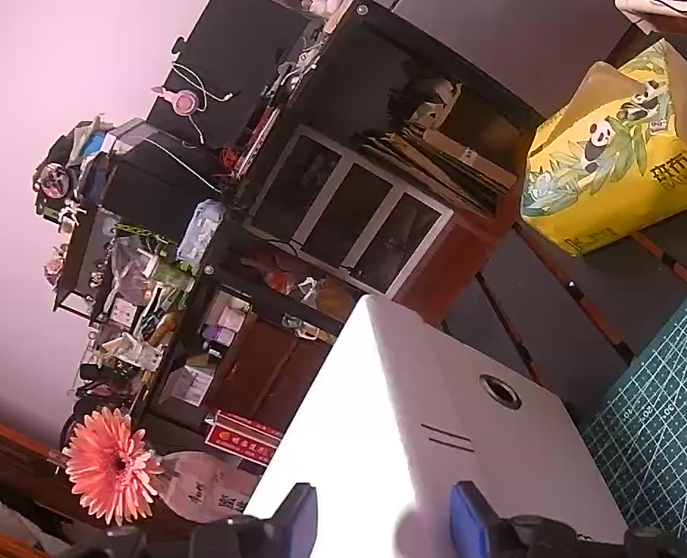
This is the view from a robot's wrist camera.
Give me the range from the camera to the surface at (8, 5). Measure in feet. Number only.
5.7
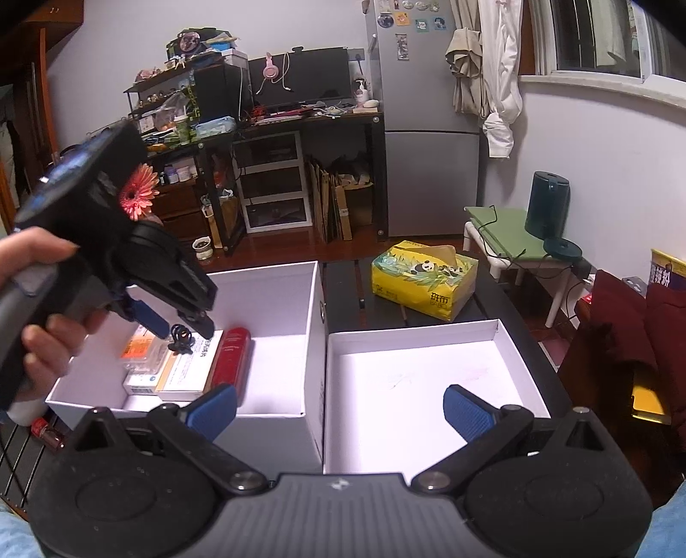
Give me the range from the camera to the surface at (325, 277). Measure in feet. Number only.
1.8
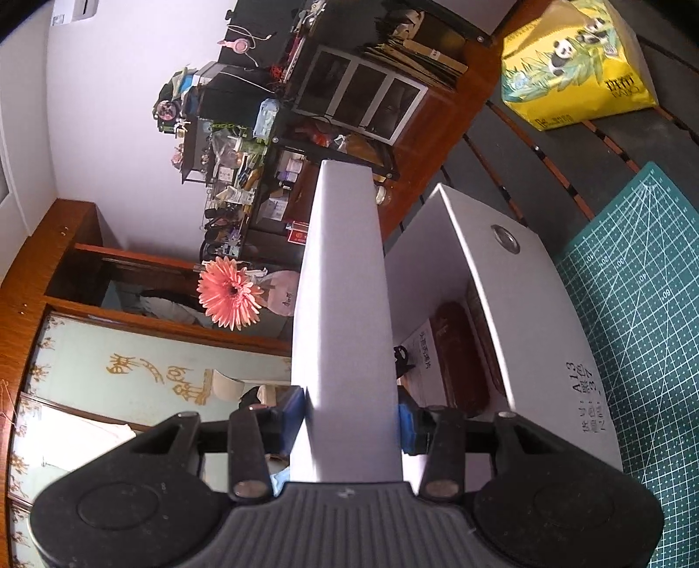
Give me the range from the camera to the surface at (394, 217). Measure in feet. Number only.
5.4
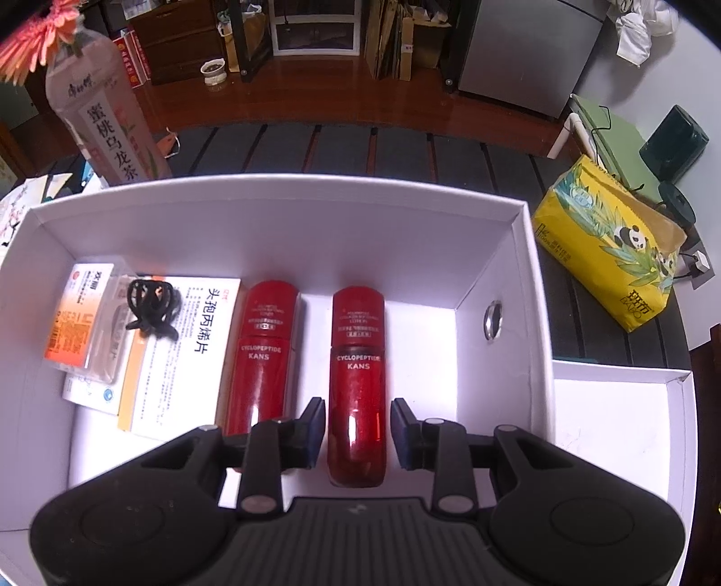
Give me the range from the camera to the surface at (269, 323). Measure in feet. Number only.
0.6
